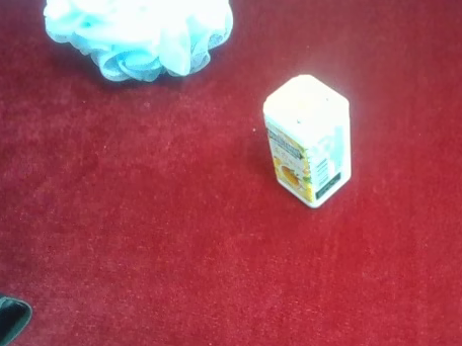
Before I pick it up, is the box wider than 3 cm? Write 1 for yes and 0 for no. 1
What's the span of the box along its longest direction? No need to be exact. about 9 cm
Let me know the depth of the box. No need to be exact. about 38 cm
